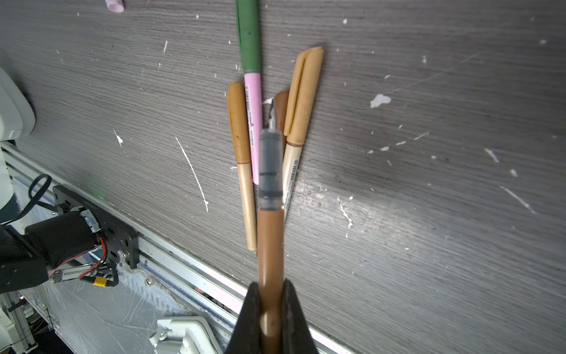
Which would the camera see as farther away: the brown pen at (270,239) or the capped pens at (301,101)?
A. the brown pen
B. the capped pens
B
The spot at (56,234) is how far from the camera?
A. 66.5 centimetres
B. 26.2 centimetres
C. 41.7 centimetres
B
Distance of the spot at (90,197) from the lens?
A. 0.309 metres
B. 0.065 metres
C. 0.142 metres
A
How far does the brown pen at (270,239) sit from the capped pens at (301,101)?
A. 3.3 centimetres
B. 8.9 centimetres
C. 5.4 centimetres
B
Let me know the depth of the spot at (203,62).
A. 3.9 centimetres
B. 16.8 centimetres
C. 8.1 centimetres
B
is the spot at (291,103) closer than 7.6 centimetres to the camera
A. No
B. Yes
A
